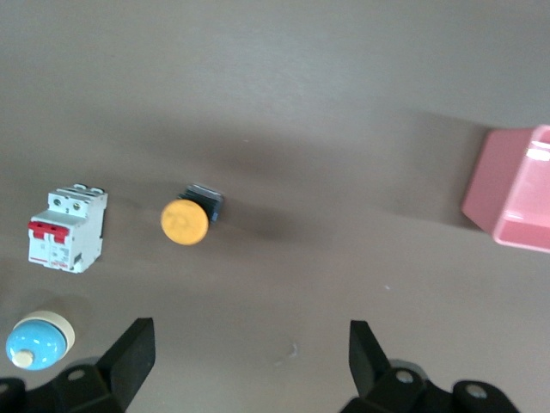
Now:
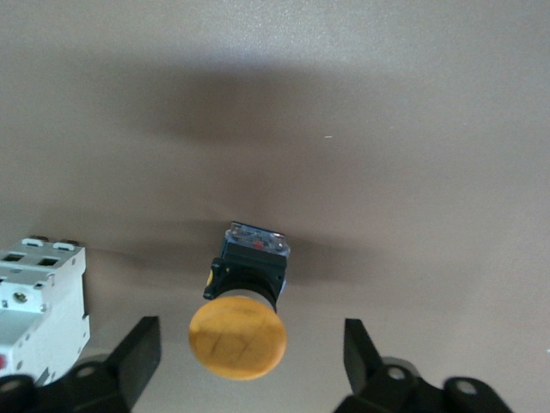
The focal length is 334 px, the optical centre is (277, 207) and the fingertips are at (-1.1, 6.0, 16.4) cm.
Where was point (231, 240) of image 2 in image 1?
[190, 189]
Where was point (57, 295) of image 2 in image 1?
[92, 212]
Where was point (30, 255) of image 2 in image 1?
[79, 191]
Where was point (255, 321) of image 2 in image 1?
[192, 210]
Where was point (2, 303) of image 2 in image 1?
[65, 210]
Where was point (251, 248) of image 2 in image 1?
[200, 194]
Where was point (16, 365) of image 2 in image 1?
[72, 238]
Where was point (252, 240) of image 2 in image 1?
[201, 192]
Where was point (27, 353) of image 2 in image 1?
[77, 234]
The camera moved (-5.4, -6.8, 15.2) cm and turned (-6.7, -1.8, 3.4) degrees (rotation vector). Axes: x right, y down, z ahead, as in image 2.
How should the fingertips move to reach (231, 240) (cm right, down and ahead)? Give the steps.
In image 1: (190, 189)
Lens distortion: small
Without the rotation = (190, 189) rotated by (6.7, 1.8, -3.4) degrees = (198, 155)
Disparity in y = 155 − 240 = -85 px
Pixels from centre = 155 − 207 = -52 px
Depth = (focal length × move down − pixels from centre × move ahead) ÷ disparity = (334 × (-6.8) − (-52) × 15.2) ÷ (-85) = (-2271.2 − (-790.4)) ÷ (-85) = -1480.8 ÷ (-85) = 17.4 cm
Right of the camera = (x − centre x) × depth ÷ focal length = (231 − 277) × 17.4 ÷ 334 = -2.4 cm
Down from the camera = (y − centre y) × depth ÷ focal length = (240 − 207) × 17.4 ÷ 334 = 1.7 cm
Offset = (right, down, depth) − fingertips = (-2.4, 1.7, 17.4) − (-1.1, 6.0, 16.4) = (-1.3, -4.3, 1.0) cm
Between the fingers? no
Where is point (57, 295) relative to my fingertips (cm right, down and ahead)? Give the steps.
In image 1: (92, 212)
Lens distortion: small
Without the rotation = (92, 212) rotated by (6.7, 1.8, -3.4) degrees = (104, 184)
Disparity in y = 184 − 295 = -111 px
Pixels from centre = 184 − 207 = -23 px
Depth = (focal length × move down − pixels from centre × move ahead) ÷ disparity = (334 × (-6.8) − (-23) × 15.2) ÷ (-111) = (-2271.2 − (-349.6)) ÷ (-111) = -1921.6 ÷ (-111) = 17.3 cm
Right of the camera ≈ -11.6 cm
Down from the camera ≈ 4.6 cm
Offset = (right, down, depth) − fingertips = (-11.6, 4.6, 17.3) − (-1.1, 6.0, 16.4) = (-10.5, -1.4, 0.9) cm
Between the fingers? no
